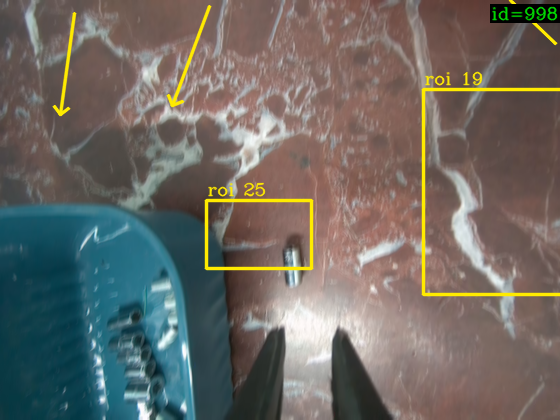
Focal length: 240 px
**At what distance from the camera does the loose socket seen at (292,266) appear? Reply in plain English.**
The depth at the loose socket seen at (292,266) is 16.9 cm.

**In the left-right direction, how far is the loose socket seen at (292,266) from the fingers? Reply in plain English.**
The lateral offset of the loose socket seen at (292,266) from the gripper fingertips is 1.1 cm left.

